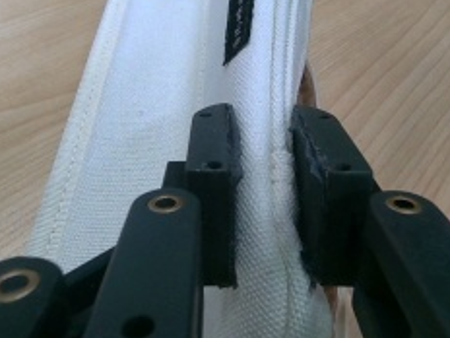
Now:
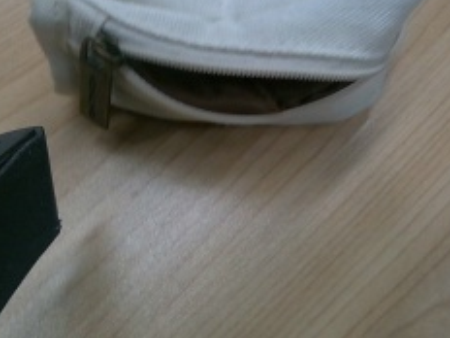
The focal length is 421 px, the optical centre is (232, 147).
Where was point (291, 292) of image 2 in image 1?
out of view
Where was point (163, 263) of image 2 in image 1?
out of view
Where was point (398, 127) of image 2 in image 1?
out of view
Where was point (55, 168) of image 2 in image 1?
out of view
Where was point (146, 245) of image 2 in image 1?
out of view
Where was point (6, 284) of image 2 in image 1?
on the gripper
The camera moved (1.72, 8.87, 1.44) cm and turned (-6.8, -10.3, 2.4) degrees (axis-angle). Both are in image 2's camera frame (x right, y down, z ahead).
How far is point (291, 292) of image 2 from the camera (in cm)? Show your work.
In image 1: out of view, so can't triangulate
Depth ≈ 11.1 cm
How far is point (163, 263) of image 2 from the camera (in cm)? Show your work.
In image 1: out of view, so can't triangulate
Depth ≈ 11.2 cm
